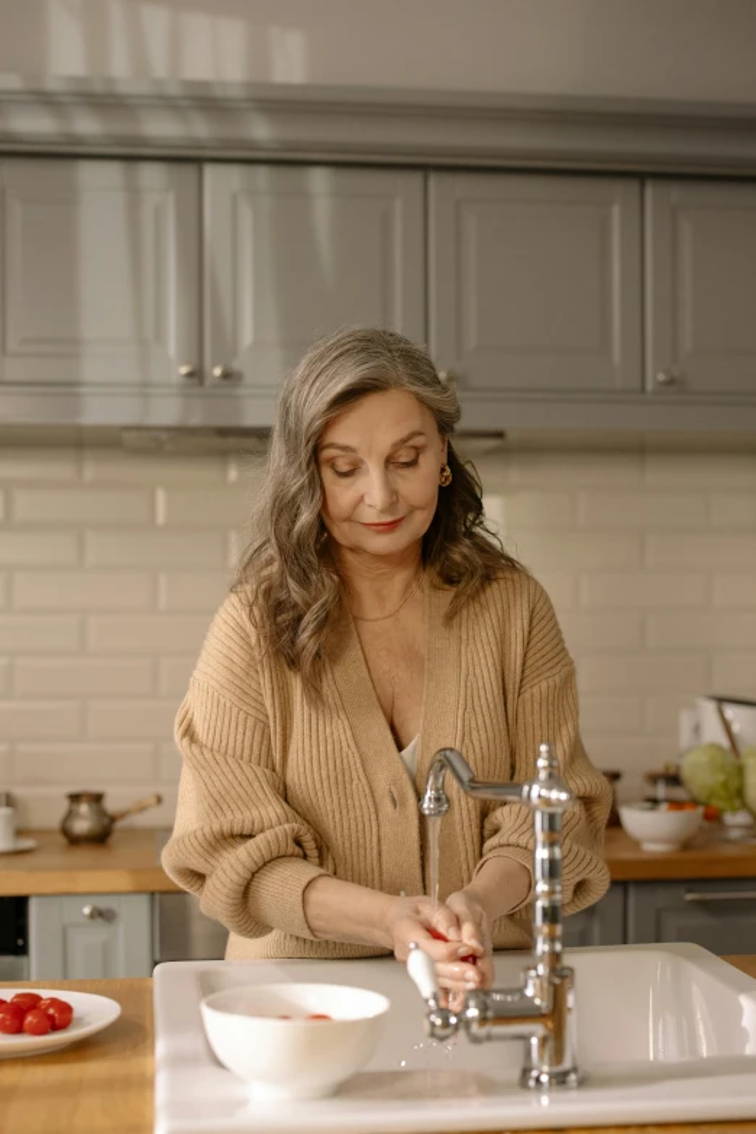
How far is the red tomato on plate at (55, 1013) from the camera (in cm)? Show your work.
Edges: (38, 1007), (72, 1007)
True size ≈ 3.5 cm
Apparent size = 72 − 38 = 34 px
Focal length ≈ 1470 px
Depth = focal length × true size ÷ apparent size = 1470 × 3.5 ÷ 34 = 151.3 cm
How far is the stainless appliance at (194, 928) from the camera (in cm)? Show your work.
Edges: (153, 933), (227, 933)
True size ≈ 14.1 cm
Apparent size = 227 − 153 = 74 px
Depth = focal length × true size ÷ apparent size = 1470 × 14.1 ÷ 74 = 280.1 cm
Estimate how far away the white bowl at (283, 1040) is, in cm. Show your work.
Edges: (199, 1009), (389, 1009)
True size ≈ 15.9 cm
Apparent size = 389 − 199 = 190 px
Depth = focal length × true size ÷ apparent size = 1470 × 15.9 ÷ 190 = 123.0 cm
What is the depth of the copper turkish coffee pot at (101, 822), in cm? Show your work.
Edges: (66, 800), (162, 800)
True size ≈ 20.3 cm
Apparent size = 162 − 66 = 96 px
Depth = focal length × true size ÷ apparent size = 1470 × 20.3 ÷ 96 = 310.8 cm
